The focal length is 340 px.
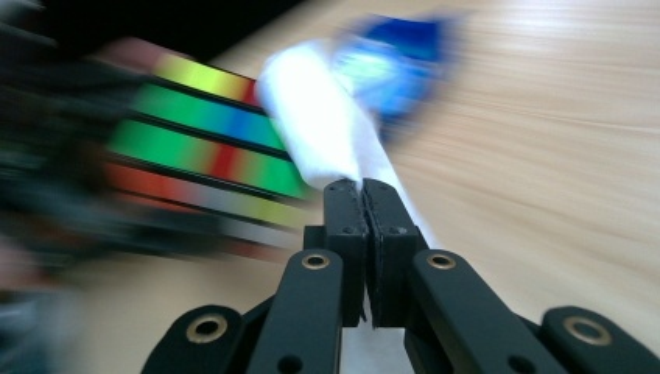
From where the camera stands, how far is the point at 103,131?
0.486 ft

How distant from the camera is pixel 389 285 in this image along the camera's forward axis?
78 mm

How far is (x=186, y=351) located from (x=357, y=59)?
0.942 feet

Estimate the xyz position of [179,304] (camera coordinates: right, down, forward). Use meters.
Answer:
(-0.098, 0.077, 0.220)

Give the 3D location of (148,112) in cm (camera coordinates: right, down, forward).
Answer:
(-8.1, -3.3, 15.1)

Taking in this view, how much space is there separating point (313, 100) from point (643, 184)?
18.0 cm

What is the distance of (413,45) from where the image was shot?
1.052 ft

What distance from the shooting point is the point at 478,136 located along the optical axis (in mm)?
239

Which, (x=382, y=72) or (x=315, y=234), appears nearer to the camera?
(x=315, y=234)

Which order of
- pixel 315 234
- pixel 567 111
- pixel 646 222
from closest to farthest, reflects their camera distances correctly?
pixel 315 234, pixel 646 222, pixel 567 111

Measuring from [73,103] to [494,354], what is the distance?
0.181 metres

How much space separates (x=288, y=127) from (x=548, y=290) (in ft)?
0.470

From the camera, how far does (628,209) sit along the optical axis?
173 millimetres

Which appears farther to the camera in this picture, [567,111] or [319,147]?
[567,111]

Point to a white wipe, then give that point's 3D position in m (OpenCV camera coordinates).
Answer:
(319, 123), at (-0.004, -0.027, 0.147)

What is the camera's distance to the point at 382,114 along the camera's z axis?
0.859 feet

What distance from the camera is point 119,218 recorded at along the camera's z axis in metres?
0.125

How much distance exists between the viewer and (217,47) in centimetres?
66.2
